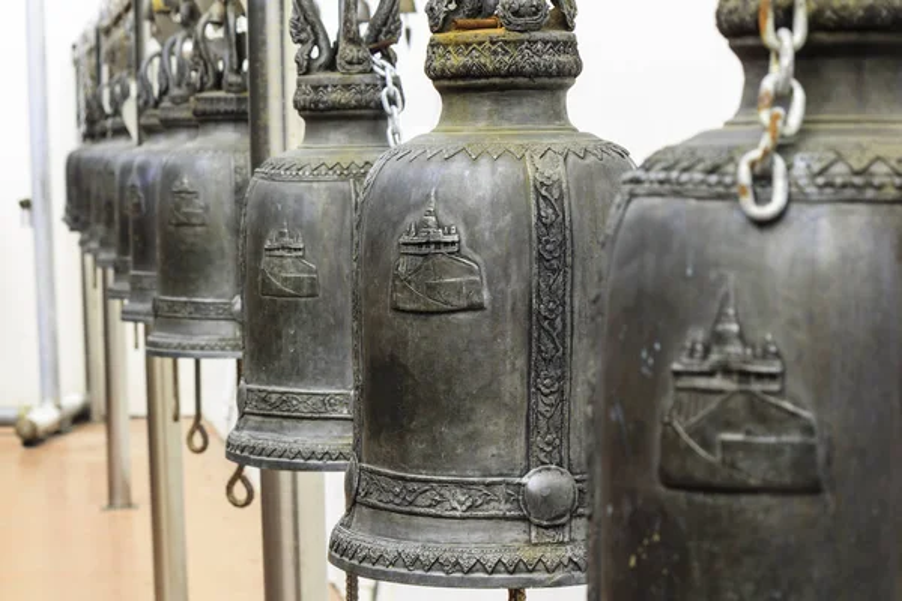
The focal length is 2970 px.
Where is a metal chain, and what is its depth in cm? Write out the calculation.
Pixel: (390, 99)
Endpoints: (384, 59), (397, 144)
Apparent size = sqrt((397 - 384)^2 + (144 - 59)^2) = 86 px
Real size ≈ 13.0 cm
Distance from the camera = focal length * real size / apparent size = 2970 * 13.0 / 86 = 449.0 cm
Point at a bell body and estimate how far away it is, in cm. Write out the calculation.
Pixel: (478, 334)
Endpoints: (451, 586), (510, 36)
Apparent size = sqrt((510 - 451)^2 + (586 - 36)^2) = 553 px
Real size ≈ 69.2 cm
Distance from the camera = focal length * real size / apparent size = 2970 * 69.2 / 553 = 371.7 cm
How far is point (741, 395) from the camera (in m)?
2.865
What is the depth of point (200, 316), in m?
5.428
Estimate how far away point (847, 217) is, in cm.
287.6
